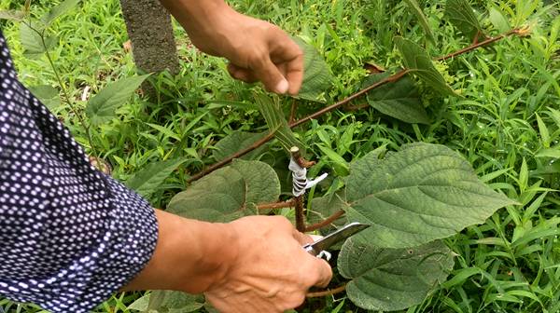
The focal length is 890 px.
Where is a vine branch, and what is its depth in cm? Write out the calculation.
Location: (355, 95)
Opposite edges: (189, 179), (525, 28)
Size in pixels = √((525 − 189)² + (179 − 28)²) = 368 px
Physical size ≈ 45.0 cm
Depth = focal length × physical size ÷ size in pixels = 890 × 45.0 ÷ 368 = 108.8 cm
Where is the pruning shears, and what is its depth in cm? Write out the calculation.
Location: (333, 239)
Opposite edges: (309, 252), (365, 224)
Size in pixels = √((365 − 309)² + (252 − 224)²) = 63 px
Physical size ≈ 5.6 cm
Depth = focal length × physical size ÷ size in pixels = 890 × 5.6 ÷ 63 = 79.1 cm
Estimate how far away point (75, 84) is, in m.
1.24
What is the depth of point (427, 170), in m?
0.81
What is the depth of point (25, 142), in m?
0.58
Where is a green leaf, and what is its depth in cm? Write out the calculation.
Location: (417, 196)
Opposite edges: (346, 196), (512, 201)
Size in pixels = √((512 − 346)² + (201 − 196)²) = 166 px
Physical size ≈ 15.0 cm
Depth = focal length × physical size ÷ size in pixels = 890 × 15.0 ÷ 166 = 80.4 cm
